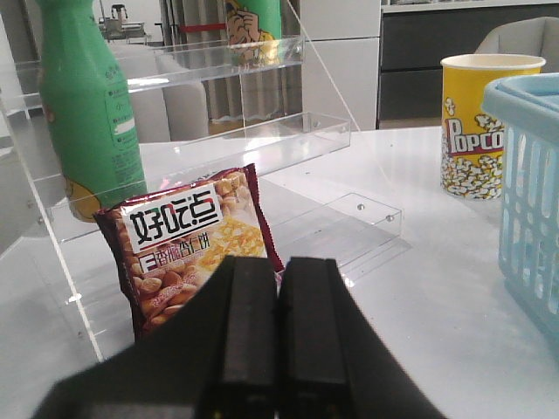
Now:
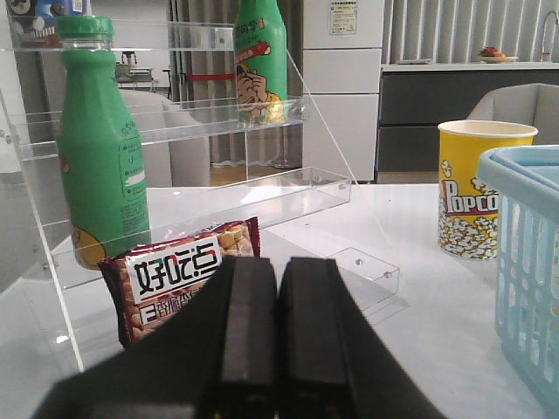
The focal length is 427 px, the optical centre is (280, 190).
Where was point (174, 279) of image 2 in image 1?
[172, 228]
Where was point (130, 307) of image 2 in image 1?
[129, 257]
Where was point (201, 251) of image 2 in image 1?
[198, 200]
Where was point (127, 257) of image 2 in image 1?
[123, 208]
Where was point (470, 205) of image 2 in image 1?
[474, 144]
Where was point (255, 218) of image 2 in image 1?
[252, 165]
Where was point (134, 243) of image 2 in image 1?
[129, 194]
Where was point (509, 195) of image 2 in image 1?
[516, 125]
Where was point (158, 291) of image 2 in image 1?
[156, 240]
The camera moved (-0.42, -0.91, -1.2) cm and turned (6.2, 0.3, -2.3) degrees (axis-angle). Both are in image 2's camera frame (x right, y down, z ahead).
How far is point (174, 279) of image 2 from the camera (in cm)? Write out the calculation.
Same point in image 1: (172, 228)
Lens distortion: small
With the camera's turn undone = (172, 228) rotated by (-6.2, -0.3, 2.3) degrees = (166, 271)
Shift in x = 166 − 174 = -8 px, too small to triangulate
Depth by eye ≈ 36.7 cm
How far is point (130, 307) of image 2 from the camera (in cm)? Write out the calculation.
Same point in image 1: (129, 257)
Lens distortion: small
With the camera's turn undone = (129, 257) rotated by (-6.2, -0.3, 2.3) degrees = (119, 299)
Shift in x = 119 − 130 = -11 px
Pixels from centre = 119 − 280 = -161 px
Depth = (focal length × move right − pixels from centre × move ahead) ÷ shift = (427 × (-0.42) − (-161) × (-1.2)) ÷ (-11) = (-179.34 − 193.2) ÷ (-11) = -372.54 ÷ (-11) = 33.9 cm
